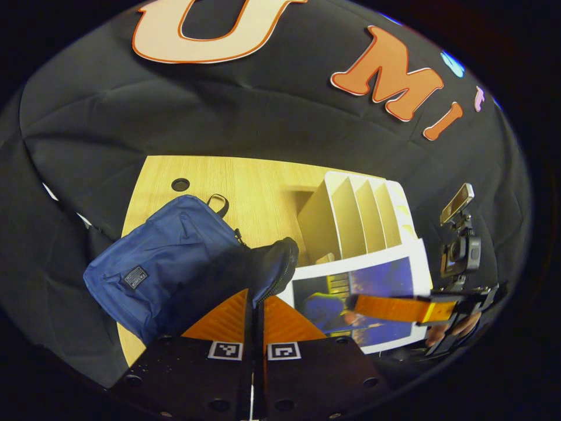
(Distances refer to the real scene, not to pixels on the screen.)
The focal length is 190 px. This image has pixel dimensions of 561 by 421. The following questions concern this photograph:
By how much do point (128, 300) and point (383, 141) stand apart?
924mm

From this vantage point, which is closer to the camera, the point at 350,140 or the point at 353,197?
the point at 353,197

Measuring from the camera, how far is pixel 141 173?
46.4 cm

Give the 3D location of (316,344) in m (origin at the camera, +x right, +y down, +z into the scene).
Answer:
(0.020, 0.069, 0.065)

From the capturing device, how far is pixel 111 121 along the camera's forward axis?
0.282 meters

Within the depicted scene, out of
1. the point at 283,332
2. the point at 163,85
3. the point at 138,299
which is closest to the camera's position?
the point at 283,332

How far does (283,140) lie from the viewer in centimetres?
57.1

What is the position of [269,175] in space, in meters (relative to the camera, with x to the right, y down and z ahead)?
(-0.038, -0.140, 0.654)

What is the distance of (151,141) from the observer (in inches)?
17.13

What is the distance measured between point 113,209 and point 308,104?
0.798m

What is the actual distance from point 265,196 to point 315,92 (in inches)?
15.32

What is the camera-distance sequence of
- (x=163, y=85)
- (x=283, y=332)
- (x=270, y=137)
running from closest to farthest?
(x=283, y=332)
(x=163, y=85)
(x=270, y=137)

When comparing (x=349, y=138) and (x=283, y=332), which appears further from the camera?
(x=349, y=138)

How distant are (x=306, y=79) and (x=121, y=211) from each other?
0.808 metres

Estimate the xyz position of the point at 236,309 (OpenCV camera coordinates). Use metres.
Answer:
(-0.026, 0.072, 0.103)

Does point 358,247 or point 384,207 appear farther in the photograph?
point 384,207

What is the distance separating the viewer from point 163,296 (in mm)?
257

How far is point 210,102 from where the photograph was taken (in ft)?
1.208

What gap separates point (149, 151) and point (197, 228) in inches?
15.43

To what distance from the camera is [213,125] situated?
453 mm

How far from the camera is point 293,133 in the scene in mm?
545

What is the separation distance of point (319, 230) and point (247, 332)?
41.8cm

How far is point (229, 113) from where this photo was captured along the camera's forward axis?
42.1 cm
